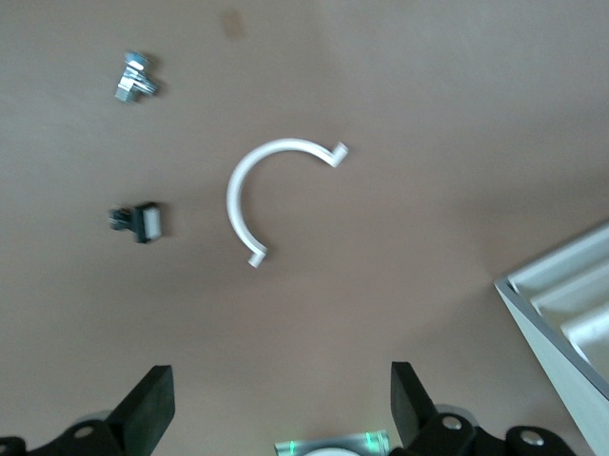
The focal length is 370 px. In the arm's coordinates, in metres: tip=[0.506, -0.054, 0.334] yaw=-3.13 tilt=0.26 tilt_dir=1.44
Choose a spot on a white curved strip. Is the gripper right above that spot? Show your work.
White curved strip: pixel (286, 144)
Going straight down, the gripper lands at: (308, 191)
Gap right in the picture ≈ -0.026 m
Gap up in the picture ≈ 0.061 m
Picture right, in the arm's axes = (cos(yaw), sin(yaw)) = (cos(-3.13), sin(-3.13)) = (-1.000, -0.012)
Picture up, in the arm's axes = (-sin(yaw), cos(yaw)) = (0.012, -1.000)
Move = gap right × picture right + gap up × picture up = -0.026 × (-1.000, -0.012) + 0.061 × (0.012, -1.000) = (0.027, -0.061) m
Target = tip + move = (0.506, -0.054) + (0.027, -0.061) = (0.533, -0.115) m
Length of the move = √(0.027² + (-0.061)²) = 0.067 m
Lined up (within 0.02 m)? 0.067 ≥ 0.02, so no
